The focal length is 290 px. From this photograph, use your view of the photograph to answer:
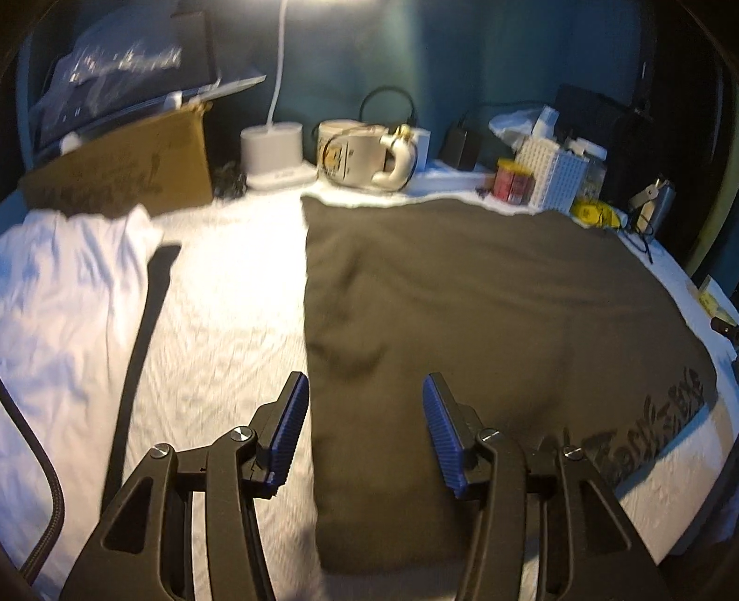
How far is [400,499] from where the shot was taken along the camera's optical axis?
10.7 cm

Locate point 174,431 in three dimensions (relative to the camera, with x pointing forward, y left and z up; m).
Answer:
(0.122, 0.111, -0.074)

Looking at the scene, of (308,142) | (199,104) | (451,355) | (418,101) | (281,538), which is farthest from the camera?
(308,142)

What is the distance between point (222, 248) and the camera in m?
0.241

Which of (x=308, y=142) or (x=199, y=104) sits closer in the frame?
(x=199, y=104)

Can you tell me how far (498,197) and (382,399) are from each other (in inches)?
15.42

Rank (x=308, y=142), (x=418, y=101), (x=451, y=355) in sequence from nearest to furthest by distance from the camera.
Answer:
(x=451, y=355) < (x=418, y=101) < (x=308, y=142)

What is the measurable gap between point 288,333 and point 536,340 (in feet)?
0.601

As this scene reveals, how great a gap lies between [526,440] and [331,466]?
0.110 meters

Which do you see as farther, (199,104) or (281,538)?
(199,104)

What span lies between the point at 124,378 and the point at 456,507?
0.667ft

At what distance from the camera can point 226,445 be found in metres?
0.067

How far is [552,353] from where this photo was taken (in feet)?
0.608

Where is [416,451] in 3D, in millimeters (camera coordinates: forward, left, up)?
(126, -23, -74)

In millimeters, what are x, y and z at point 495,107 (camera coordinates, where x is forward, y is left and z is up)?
(344, -199, 305)

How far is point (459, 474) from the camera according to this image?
6.4 centimetres

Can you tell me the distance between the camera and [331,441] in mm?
132

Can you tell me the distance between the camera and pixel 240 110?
0.311 meters

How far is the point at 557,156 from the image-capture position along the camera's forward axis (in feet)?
1.060

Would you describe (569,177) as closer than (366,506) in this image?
No

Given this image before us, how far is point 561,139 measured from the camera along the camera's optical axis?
1.192 feet

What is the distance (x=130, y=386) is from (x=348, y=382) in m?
0.145

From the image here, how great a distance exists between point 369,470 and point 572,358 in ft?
0.580
